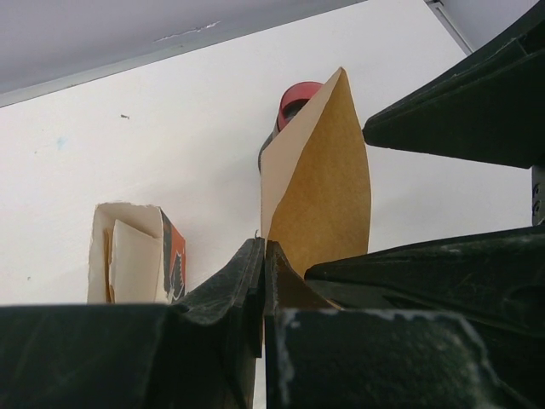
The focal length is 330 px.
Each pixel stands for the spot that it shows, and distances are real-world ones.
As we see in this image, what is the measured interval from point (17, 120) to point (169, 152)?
19.6 cm

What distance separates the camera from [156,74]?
0.47 metres

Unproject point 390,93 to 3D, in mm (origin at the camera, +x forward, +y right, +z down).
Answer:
(528, 182, -182)

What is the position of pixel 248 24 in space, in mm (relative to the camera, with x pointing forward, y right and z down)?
(532, -45, -295)

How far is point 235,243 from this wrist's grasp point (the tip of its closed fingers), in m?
0.27

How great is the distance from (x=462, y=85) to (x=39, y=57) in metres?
0.52

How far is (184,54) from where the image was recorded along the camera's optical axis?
49.3 centimetres

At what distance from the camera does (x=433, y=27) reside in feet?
1.94

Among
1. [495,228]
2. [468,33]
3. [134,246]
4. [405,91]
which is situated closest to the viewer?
[134,246]

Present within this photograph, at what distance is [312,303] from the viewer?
0.08 meters

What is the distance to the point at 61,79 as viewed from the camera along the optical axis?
0.45 meters

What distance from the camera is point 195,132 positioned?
45.5cm

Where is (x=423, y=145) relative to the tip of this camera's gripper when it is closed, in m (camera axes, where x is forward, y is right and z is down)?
(0.013, 0.077, -0.047)

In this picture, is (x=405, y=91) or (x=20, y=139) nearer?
(x=20, y=139)

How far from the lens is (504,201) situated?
1.626 ft

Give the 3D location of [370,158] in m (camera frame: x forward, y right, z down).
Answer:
(0.484, 0.138, -0.072)

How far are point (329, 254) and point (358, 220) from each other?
20mm

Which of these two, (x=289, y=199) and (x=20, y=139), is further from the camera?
(x=20, y=139)

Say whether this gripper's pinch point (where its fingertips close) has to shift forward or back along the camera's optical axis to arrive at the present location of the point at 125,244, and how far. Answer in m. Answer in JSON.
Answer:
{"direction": "forward", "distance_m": 0.147}

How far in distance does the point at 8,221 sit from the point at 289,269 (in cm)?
42.2

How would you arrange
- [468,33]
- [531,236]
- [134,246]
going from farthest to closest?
[468,33] > [134,246] > [531,236]

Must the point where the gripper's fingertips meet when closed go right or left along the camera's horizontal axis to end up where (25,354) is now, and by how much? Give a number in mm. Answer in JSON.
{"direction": "left", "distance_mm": 19}

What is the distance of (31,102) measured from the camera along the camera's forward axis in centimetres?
43.3

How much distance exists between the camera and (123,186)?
41.7cm

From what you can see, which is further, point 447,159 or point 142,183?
point 447,159

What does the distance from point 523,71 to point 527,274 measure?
8.9 centimetres

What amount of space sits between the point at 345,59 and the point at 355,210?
0.47 meters
